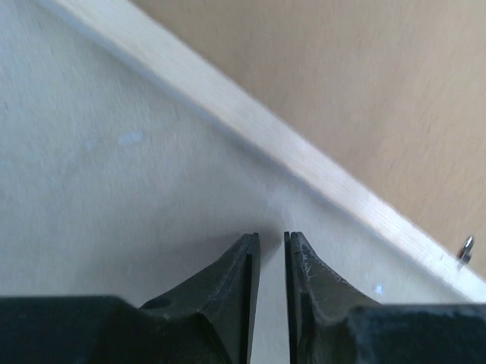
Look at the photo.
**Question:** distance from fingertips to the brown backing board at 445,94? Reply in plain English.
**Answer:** It measures 11.8 cm.

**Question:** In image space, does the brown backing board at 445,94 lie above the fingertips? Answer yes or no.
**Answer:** Yes.

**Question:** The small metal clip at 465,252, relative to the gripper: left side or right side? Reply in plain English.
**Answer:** It's right for the small metal clip at 465,252.

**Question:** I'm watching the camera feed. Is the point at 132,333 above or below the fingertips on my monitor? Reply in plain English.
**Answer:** In the image, the point at 132,333 is below the fingertips.

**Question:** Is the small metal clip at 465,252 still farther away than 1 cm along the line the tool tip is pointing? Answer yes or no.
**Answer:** Yes.

